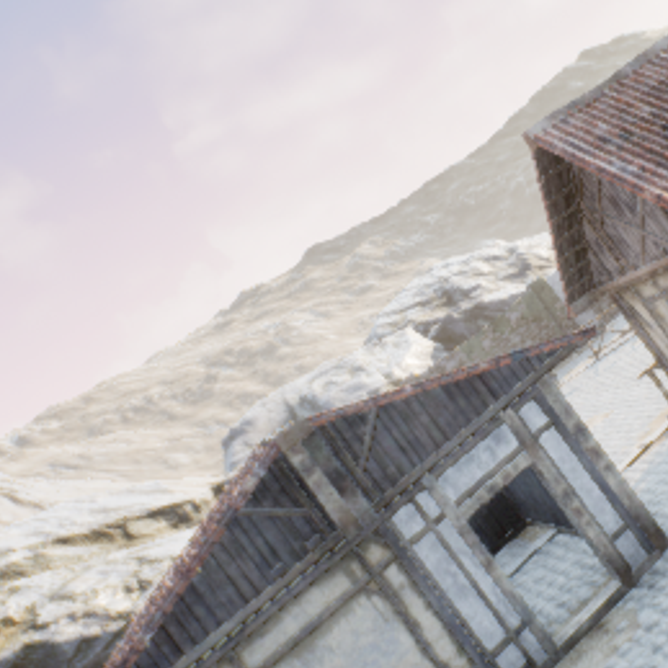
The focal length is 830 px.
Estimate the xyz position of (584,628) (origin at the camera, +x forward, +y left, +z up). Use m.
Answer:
(10.87, -3.38, -3.86)

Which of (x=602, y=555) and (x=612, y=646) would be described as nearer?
(x=612, y=646)

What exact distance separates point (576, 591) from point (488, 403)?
3.46 metres

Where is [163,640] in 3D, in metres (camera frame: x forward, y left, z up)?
(10.49, 1.76, -3.43)

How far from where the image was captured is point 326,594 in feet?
35.2

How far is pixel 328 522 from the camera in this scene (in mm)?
10807

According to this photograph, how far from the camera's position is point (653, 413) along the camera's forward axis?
56.0ft

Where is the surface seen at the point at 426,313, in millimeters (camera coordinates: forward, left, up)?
(40237, -4809, 1083)

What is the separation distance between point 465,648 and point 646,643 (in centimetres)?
230

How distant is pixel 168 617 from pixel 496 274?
3235 cm

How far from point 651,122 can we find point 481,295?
89.4 ft

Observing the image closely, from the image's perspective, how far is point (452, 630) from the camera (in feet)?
35.3

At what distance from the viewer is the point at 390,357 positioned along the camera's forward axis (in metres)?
34.4

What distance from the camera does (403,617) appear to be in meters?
10.7

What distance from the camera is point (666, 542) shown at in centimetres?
1117

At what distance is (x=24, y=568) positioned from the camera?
82.7 feet

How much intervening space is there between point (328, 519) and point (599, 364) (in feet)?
57.3

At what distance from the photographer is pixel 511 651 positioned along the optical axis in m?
10.8

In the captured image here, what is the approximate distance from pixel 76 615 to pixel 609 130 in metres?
16.9

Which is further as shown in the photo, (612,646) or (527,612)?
(527,612)

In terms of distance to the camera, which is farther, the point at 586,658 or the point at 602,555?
the point at 602,555
